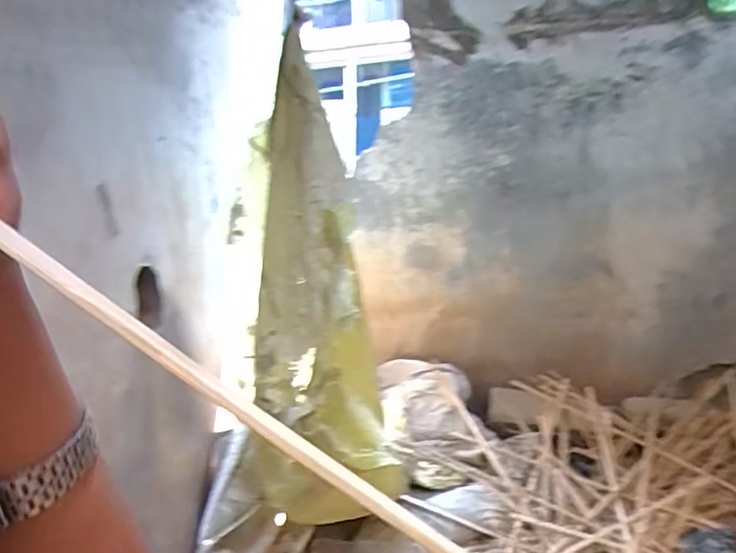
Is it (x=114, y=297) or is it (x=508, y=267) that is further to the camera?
(x=508, y=267)

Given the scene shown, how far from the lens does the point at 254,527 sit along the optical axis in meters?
0.97

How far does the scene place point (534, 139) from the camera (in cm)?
136.9

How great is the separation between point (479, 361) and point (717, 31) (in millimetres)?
945

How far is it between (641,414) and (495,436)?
360 millimetres

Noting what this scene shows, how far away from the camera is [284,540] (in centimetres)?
106.4

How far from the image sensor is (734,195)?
4.247 ft

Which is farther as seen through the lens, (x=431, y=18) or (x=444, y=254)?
(x=444, y=254)

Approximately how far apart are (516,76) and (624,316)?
65.7cm

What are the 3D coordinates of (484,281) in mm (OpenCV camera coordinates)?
(302, 12, 1516)

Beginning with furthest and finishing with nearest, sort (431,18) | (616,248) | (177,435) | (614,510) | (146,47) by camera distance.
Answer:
1. (616,248)
2. (431,18)
3. (614,510)
4. (177,435)
5. (146,47)

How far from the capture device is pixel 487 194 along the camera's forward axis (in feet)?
4.59

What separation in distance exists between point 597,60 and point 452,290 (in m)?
0.64

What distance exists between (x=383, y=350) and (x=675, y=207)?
81.1 cm

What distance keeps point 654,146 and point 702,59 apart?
0.20m

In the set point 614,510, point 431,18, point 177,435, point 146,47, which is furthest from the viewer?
point 431,18

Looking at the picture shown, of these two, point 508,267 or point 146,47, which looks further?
point 508,267

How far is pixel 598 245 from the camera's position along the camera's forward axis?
1.42 metres

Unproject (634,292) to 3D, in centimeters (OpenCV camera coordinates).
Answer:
(66.2, 3.9, 145.5)

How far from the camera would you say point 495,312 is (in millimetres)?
1551

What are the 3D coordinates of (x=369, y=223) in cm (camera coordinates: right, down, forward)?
(0.5, -13.7, 150.9)

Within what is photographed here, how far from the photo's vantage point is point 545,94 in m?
1.33

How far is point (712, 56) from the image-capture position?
123.7 cm
